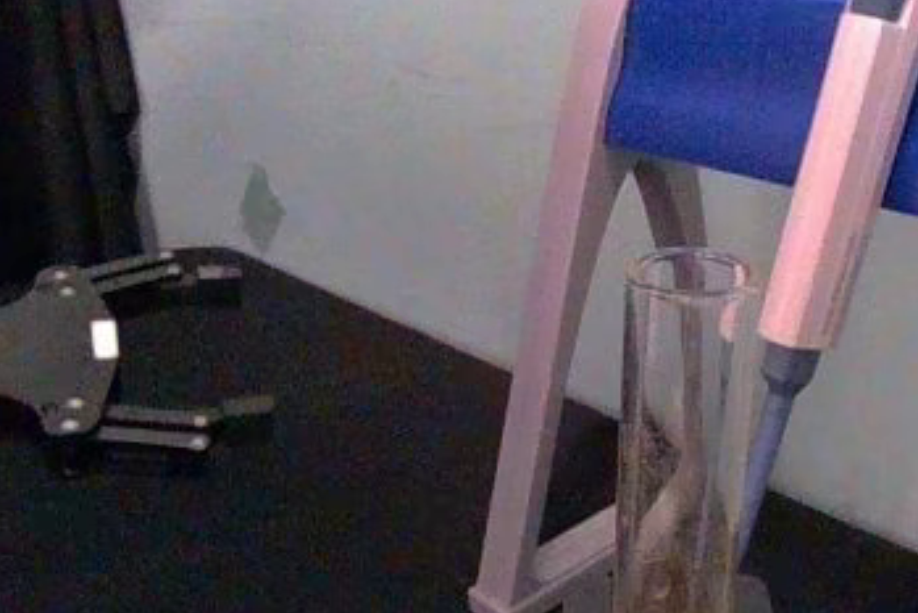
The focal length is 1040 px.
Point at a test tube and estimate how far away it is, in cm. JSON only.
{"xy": [690, 317], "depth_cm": 11.4}
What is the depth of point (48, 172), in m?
0.930
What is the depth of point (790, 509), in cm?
52.9
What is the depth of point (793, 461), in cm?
53.7
